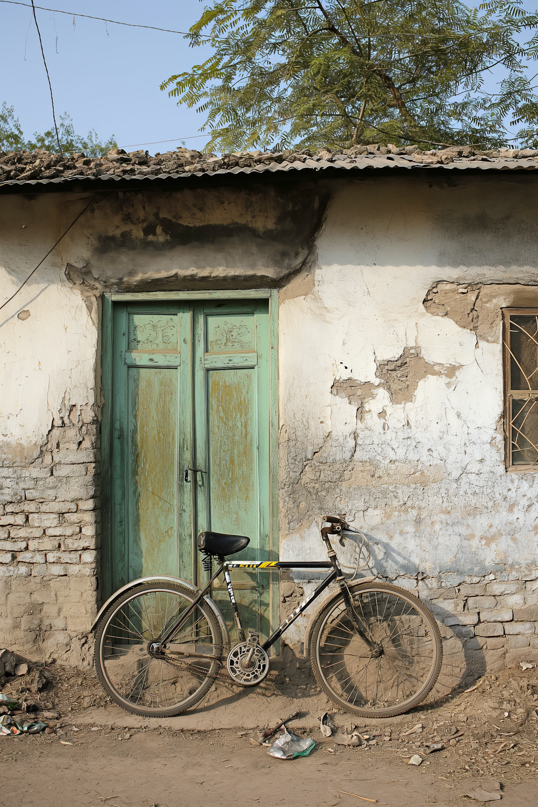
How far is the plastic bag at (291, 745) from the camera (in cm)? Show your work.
Edge pixels: (267, 752), (315, 742)
Physical size ≈ 26.1 cm
Size in pixels = sqrt((315 - 267)^2 + (752 - 742)^2) = 49 px
Focal length ≈ 560 px
Depth = focal length * physical size / size in pixels = 560 * 26.1 / 49 = 298.3 cm
